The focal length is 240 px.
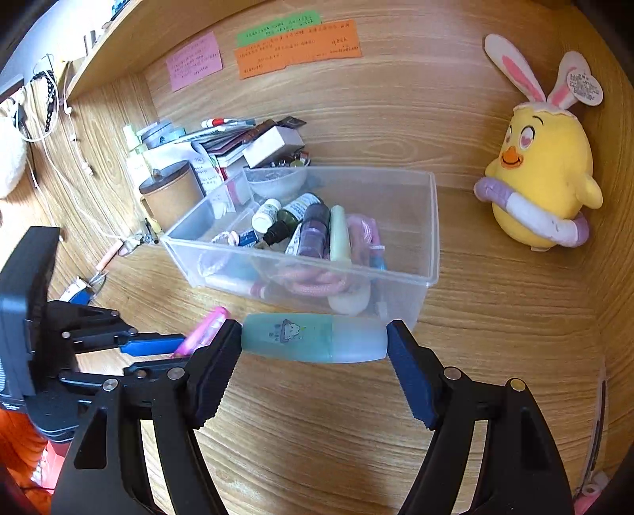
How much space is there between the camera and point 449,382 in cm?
6.4

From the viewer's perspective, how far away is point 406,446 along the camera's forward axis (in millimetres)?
121

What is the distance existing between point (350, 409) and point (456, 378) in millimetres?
109

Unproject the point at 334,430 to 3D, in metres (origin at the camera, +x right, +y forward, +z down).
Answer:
(0.016, 0.141, 0.117)

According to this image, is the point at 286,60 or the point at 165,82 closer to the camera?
the point at 286,60

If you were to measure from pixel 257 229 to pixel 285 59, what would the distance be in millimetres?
276

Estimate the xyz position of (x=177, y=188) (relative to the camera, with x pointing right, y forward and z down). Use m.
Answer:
(-0.191, 0.297, -0.105)

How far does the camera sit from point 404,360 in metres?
0.09

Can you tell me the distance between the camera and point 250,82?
325 mm

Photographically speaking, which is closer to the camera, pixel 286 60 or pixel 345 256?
pixel 345 256

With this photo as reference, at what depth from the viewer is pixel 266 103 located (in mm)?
348

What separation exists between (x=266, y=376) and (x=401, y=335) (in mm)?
130

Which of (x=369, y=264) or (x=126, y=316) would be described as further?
(x=126, y=316)

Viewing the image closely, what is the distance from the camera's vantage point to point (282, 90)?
1.060 ft

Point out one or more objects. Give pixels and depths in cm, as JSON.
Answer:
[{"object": "teal bottle", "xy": [312, 337], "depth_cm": 10.9}]

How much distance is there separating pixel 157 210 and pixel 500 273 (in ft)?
1.48

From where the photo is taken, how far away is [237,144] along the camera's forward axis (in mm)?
347

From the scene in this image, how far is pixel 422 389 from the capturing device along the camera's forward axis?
0.07 meters
